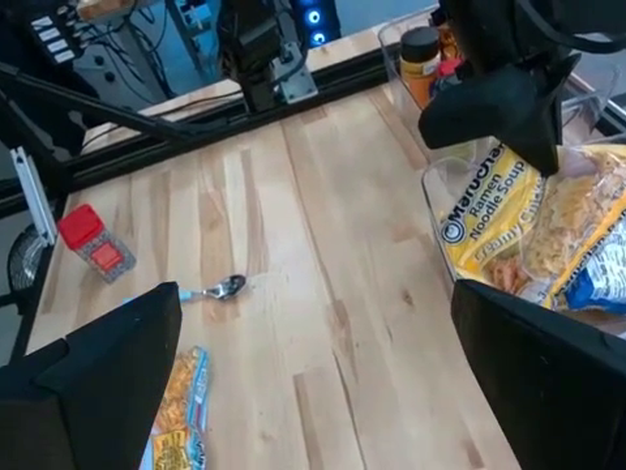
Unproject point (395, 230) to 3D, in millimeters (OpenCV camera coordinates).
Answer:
(91, -5, 480)

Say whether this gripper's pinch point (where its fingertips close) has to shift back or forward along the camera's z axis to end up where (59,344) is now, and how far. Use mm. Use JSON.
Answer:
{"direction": "back", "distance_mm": 40}

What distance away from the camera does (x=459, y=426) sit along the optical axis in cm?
34.3

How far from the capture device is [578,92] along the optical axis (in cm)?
52.4

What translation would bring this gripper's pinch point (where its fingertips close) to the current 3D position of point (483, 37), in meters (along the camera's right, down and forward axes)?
(0.105, -0.144, 0.166)

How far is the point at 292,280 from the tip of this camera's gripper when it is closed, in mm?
361

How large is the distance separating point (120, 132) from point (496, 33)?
66.8 cm

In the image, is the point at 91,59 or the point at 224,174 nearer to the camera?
the point at 224,174

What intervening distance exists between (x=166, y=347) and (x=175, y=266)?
1.481ft

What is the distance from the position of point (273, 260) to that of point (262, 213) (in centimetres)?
8.0

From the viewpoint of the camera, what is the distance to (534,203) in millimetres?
334

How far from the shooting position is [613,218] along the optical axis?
309mm

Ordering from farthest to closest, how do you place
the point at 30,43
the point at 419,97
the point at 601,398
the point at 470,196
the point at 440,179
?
1. the point at 30,43
2. the point at 419,97
3. the point at 440,179
4. the point at 470,196
5. the point at 601,398

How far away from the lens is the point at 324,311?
0.436 meters

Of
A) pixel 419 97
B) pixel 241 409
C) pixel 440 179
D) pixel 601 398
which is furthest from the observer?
pixel 419 97

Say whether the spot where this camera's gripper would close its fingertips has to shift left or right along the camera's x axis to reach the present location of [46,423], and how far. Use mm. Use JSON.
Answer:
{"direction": "left", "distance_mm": 39}

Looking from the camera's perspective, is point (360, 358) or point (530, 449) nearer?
point (530, 449)

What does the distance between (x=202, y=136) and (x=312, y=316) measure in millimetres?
373

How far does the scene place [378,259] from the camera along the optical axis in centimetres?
46.1

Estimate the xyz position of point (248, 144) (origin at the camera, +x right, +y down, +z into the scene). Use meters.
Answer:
(-0.100, -0.139, 0.649)

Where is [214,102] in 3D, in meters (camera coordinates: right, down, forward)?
(-0.174, -0.234, 0.739)

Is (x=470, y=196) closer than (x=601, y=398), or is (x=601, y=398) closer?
(x=601, y=398)

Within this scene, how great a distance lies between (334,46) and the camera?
76.1 cm

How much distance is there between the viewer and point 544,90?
10.85 inches

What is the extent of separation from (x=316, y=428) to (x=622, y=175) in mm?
301

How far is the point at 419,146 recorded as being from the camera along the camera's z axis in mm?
556

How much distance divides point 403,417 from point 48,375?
34.4cm
